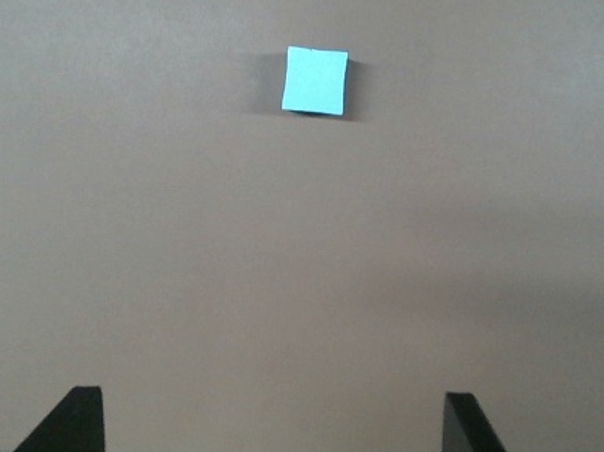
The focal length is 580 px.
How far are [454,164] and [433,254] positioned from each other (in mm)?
100

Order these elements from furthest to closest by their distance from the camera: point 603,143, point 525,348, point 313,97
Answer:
1. point 525,348
2. point 603,143
3. point 313,97

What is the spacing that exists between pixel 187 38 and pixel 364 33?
0.612ft

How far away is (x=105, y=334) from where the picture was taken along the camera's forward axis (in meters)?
0.668

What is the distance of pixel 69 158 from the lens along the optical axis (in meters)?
0.632

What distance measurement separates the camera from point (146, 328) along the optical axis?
0.665 meters

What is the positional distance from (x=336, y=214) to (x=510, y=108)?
0.217 meters

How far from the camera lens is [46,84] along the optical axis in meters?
0.618

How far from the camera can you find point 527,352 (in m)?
0.653

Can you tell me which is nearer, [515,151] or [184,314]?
[515,151]

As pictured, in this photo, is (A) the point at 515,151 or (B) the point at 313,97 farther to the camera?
(A) the point at 515,151

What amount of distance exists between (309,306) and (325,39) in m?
0.291

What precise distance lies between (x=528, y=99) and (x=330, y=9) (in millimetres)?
229

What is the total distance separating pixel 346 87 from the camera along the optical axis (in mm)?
607

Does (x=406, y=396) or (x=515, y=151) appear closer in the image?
(x=515, y=151)

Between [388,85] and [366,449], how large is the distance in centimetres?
41.8

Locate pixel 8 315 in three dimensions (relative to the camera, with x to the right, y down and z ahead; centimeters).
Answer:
(-33.7, 10.2, 66.8)

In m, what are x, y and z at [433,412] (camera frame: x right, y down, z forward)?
(0.152, 0.215, 0.671)

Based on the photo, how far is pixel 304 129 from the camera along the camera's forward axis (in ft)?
2.024

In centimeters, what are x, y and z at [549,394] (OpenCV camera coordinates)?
(28.4, 19.3, 66.1)

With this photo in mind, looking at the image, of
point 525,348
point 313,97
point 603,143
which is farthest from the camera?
point 525,348

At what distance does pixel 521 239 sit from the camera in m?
0.629

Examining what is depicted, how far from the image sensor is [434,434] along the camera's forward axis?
26.60 inches
